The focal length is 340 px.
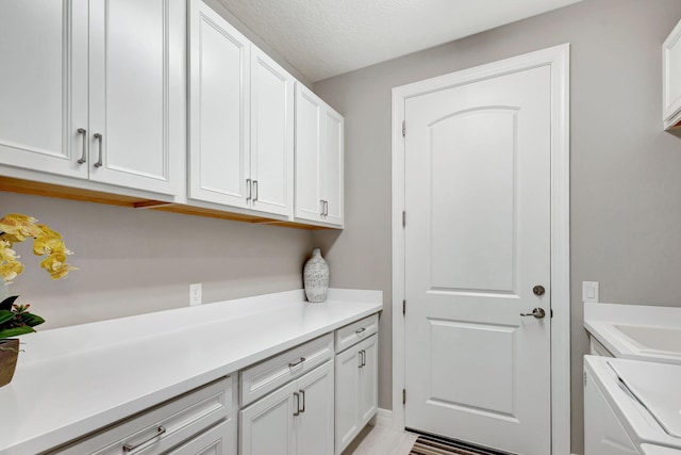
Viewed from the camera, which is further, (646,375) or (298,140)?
(298,140)

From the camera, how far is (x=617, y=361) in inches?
48.3

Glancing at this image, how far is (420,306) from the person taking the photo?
7.79 ft

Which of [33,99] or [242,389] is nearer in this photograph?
[33,99]

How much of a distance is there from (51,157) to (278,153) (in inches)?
42.7

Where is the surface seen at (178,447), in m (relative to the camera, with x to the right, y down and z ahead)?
(-0.49, 0.66, 1.02)

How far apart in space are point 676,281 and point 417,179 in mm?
1485

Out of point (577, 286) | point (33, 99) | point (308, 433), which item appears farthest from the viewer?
point (577, 286)

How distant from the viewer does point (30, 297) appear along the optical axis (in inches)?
46.8

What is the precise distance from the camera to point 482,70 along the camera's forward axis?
2.23 metres

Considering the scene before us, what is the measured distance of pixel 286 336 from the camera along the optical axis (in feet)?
5.04

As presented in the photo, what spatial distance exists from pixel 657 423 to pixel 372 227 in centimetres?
189

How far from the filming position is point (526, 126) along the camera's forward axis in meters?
2.11

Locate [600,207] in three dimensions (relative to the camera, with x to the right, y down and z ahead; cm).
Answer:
(146, -11, 191)

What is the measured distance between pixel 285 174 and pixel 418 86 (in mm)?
1201

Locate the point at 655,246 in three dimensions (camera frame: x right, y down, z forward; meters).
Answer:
(1.65, 0.10, 1.79)

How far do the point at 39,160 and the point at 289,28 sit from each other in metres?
1.71

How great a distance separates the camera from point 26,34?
0.97 m

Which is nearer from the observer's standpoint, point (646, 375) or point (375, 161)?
point (646, 375)

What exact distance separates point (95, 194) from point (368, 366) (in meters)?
1.85

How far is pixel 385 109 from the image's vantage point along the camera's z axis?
8.44 ft

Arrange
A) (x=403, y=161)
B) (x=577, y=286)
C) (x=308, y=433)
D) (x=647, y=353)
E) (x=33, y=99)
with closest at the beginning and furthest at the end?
1. (x=33, y=99)
2. (x=647, y=353)
3. (x=308, y=433)
4. (x=577, y=286)
5. (x=403, y=161)

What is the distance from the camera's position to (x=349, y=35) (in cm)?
227
